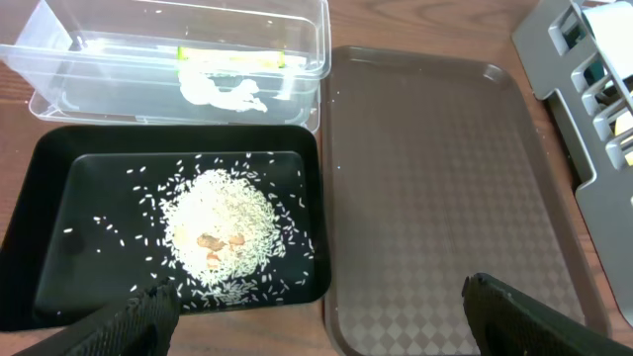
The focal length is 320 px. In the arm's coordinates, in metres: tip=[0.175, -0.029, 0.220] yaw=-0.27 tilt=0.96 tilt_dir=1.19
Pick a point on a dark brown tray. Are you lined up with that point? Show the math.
Dark brown tray: pixel (445, 207)
Where the gripper would land if lowered vertically: (276, 331)
Error right in the picture ≈ 0.189 m
Error up in the picture ≈ 0.136 m
Picture right, in the arm's axes = (cos(yaw), sin(yaw)) = (cos(-0.27), sin(-0.27)) = (0.964, -0.267)
Picture up, in the arm's axes = (-sin(yaw), cos(yaw)) = (0.267, 0.964)
Move = error right × picture right + error up × picture up = 0.189 × (0.964, -0.267) + 0.136 × (0.267, 0.964) = (0.219, 0.081) m
Target = tip + move = (0.175, -0.029) + (0.219, 0.081) = (0.394, 0.052) m
Distance to move = √(0.219² + 0.081²) = 0.233 m
Lined up (within 0.02 m)? 0.233 ≥ 0.02, so no
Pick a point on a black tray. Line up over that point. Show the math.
Black tray: pixel (62, 278)
Where the gripper would land if lowered vertically: (276, 331)
Error right in the picture ≈ -0.196 m
Error up in the picture ≈ 0.039 m
Picture right, in the arm's axes = (cos(yaw), sin(yaw)) = (cos(-0.27), sin(-0.27)) = (0.964, -0.267)
Picture up, in the arm's axes = (-sin(yaw), cos(yaw)) = (0.267, 0.964)
Move = error right × picture right + error up × picture up = -0.196 × (0.964, -0.267) + 0.039 × (0.267, 0.964) = (-0.179, 0.090) m
Target = tip + move = (0.175, -0.029) + (-0.179, 0.090) = (-0.004, 0.061) m
Distance to move = √((-0.179)² + 0.090²) = 0.200 m
Lined up already (within 0.02 m)? 0.200 ≥ 0.02, so no
